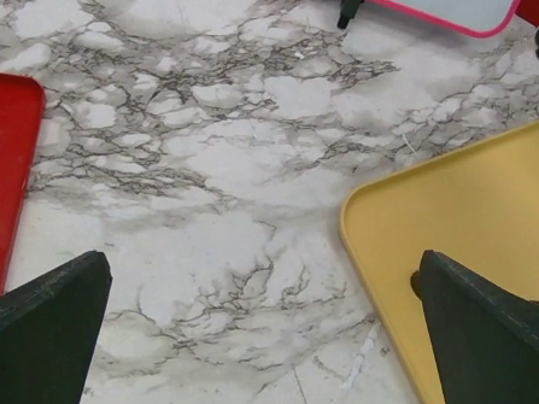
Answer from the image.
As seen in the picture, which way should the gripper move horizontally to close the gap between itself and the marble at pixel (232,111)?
left

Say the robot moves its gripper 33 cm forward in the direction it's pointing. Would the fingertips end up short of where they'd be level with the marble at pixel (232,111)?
no

